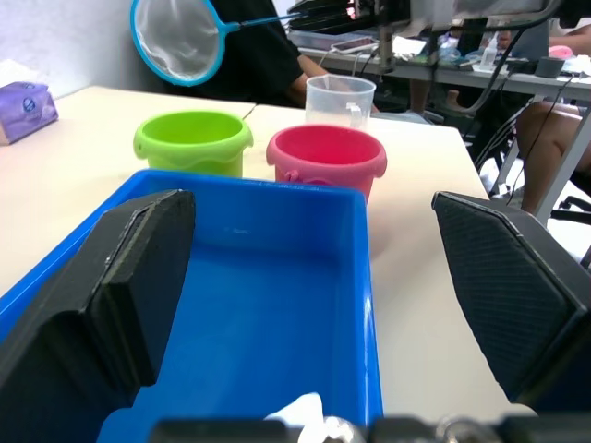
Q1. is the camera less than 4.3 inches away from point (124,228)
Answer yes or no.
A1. Yes.

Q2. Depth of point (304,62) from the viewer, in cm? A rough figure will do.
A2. 102 centimeters.

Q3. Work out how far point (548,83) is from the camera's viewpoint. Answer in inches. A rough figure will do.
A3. 41 inches.

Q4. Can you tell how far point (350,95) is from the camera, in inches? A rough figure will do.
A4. 18 inches.

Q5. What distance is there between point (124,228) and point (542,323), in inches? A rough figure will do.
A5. 3 inches.

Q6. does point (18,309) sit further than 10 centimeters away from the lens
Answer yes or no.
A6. Yes.

